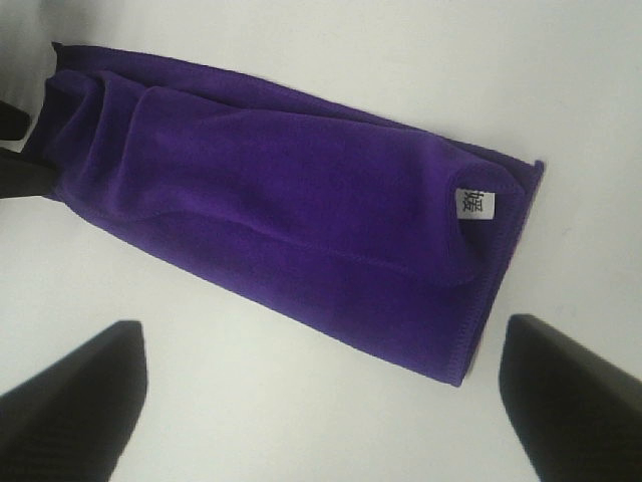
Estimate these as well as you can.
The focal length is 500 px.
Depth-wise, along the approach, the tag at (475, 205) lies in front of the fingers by 13.9 cm.
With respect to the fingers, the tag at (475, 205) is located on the right.
